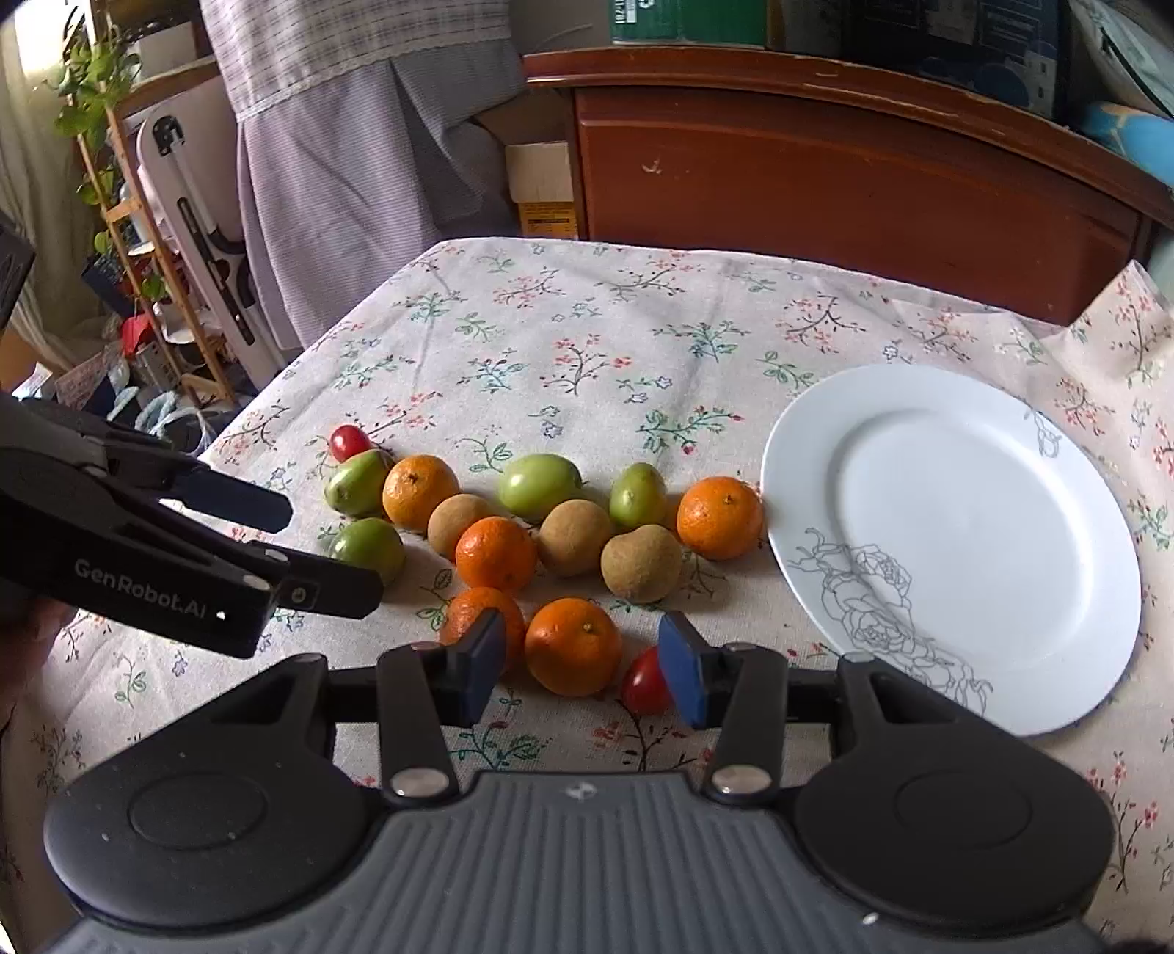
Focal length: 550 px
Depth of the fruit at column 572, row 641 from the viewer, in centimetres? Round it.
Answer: 17 centimetres
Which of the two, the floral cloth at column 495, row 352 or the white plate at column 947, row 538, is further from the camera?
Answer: the floral cloth
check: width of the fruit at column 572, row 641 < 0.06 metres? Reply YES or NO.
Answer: YES
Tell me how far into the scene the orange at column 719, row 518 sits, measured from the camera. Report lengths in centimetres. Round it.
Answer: 20 centimetres
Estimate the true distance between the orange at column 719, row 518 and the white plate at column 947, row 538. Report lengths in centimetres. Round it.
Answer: 11 centimetres
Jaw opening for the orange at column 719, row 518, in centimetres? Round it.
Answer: 3 centimetres
